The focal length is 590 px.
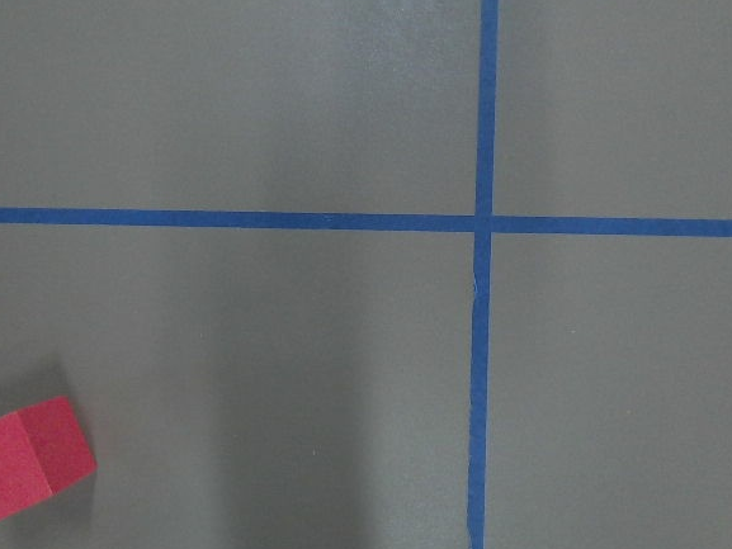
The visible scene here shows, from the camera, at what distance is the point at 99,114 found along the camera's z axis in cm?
36.5

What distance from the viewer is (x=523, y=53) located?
352mm

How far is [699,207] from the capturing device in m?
0.347

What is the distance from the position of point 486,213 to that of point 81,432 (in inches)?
11.24

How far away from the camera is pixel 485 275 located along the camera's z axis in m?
0.353

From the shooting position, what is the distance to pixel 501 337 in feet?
1.155

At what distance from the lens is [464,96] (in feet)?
1.160

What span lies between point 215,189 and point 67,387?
6.14 inches

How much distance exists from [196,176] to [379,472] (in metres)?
0.214

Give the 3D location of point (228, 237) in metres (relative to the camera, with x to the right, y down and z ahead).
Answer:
(-0.085, -0.023, 0.361)

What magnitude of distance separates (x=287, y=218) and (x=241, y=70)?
9.7cm

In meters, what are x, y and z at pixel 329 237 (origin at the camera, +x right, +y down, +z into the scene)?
(-0.023, -0.023, 0.358)

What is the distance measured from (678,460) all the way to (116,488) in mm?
340

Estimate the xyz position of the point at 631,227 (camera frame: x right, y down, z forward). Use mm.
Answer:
(156, -28, 348)

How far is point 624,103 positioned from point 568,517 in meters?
0.248

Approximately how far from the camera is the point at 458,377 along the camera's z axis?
35.3cm

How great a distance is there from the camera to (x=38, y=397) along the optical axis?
0.366 metres

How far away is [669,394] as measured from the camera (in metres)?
0.347
